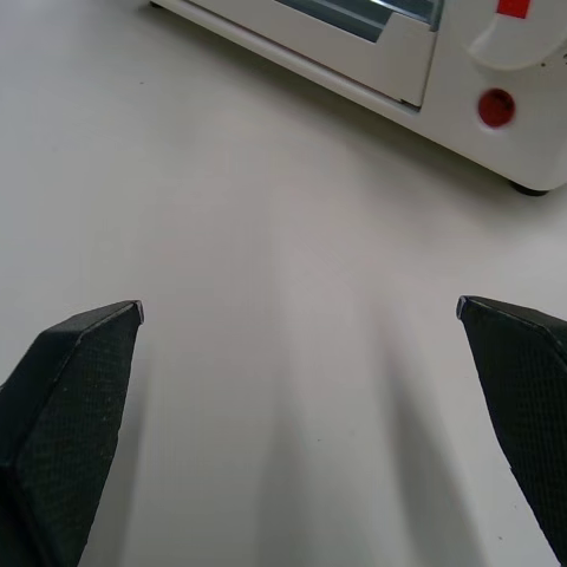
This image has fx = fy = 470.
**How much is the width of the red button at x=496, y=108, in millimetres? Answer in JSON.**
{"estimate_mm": 14}

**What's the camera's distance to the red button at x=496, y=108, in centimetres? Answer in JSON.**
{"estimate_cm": 17.1}

